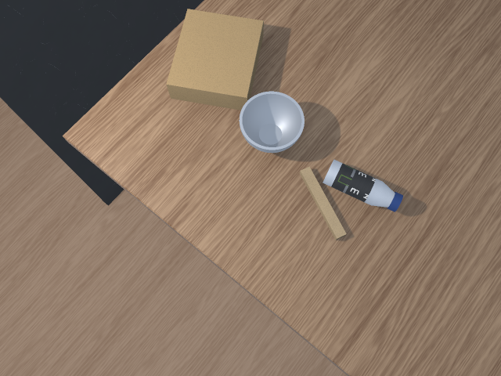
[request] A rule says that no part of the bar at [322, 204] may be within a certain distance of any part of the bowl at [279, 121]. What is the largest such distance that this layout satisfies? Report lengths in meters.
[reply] 0.04 metres
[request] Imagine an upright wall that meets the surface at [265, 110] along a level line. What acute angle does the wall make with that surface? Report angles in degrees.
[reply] 34°
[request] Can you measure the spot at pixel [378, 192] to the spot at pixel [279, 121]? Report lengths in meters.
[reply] 0.21 metres
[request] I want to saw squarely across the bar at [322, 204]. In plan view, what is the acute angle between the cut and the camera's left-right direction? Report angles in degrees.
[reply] 26°
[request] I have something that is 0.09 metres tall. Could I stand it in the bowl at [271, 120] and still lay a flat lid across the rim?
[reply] No
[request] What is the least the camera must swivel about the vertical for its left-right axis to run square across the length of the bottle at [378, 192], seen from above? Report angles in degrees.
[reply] 64°
